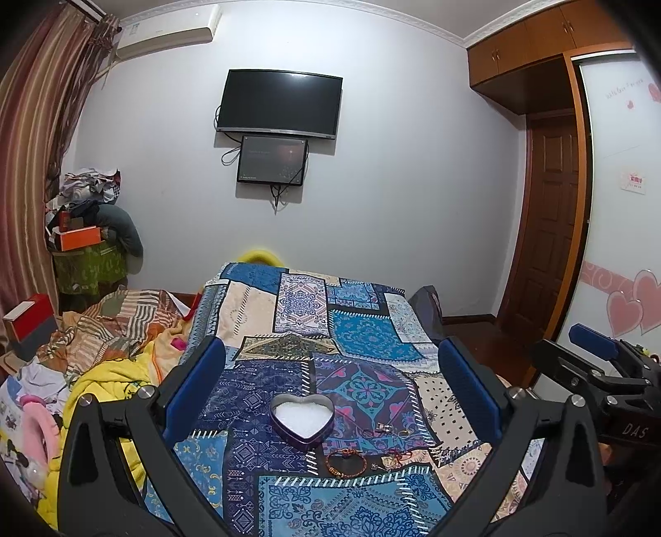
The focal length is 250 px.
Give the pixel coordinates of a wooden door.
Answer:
(549,231)

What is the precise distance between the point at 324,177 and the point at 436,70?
1.287m

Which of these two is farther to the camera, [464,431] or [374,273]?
[374,273]

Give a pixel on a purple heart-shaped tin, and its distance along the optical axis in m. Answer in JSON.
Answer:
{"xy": [302, 417], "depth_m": 0.331}

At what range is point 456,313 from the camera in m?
2.008

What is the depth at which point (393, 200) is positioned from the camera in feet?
5.337

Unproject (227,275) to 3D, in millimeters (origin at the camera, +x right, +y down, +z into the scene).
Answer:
(-355, 31, 810)

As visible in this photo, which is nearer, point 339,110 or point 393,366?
point 393,366

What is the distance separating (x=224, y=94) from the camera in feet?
3.866

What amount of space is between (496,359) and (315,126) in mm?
2070

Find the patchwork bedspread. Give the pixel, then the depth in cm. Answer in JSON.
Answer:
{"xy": [364, 330], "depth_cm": 78.7}

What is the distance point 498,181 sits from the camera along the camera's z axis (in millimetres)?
1730

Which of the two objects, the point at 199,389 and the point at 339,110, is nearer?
the point at 199,389

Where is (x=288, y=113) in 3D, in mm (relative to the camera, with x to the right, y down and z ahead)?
(-254, -900, 1291)

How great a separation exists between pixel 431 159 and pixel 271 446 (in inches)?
71.91

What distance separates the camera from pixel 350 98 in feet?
4.540

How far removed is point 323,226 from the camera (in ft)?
5.249

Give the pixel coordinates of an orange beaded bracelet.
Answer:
[345, 462]

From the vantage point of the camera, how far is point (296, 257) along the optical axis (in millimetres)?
1627

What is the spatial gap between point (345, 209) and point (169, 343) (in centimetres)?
128.6

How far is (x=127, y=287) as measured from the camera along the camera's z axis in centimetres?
143.1

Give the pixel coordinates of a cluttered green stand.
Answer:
[89,264]
